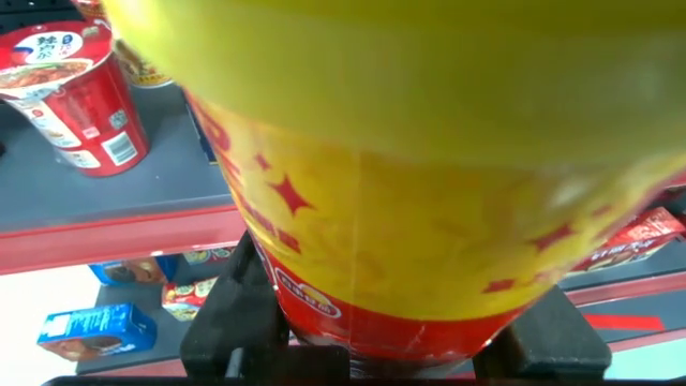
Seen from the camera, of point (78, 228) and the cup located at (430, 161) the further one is point (78, 228).
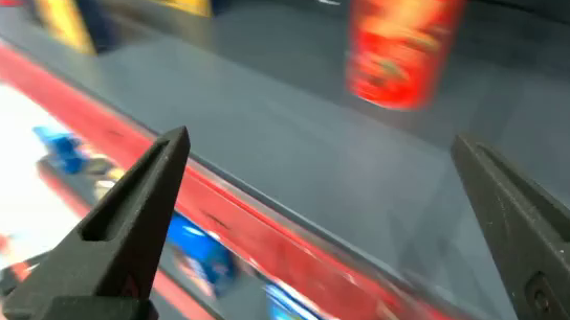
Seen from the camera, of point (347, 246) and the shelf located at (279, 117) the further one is the shelf located at (279, 117).
